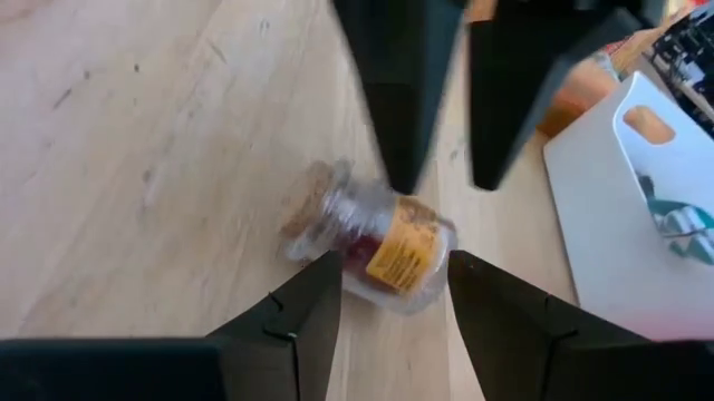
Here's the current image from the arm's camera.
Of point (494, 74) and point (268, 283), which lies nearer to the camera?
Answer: Going with point (268, 283).
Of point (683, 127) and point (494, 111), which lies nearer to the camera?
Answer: Going with point (494, 111).
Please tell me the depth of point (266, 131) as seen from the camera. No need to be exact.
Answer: 6 inches from the camera.
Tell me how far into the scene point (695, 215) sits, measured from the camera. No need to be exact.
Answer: Approximately 6 inches.
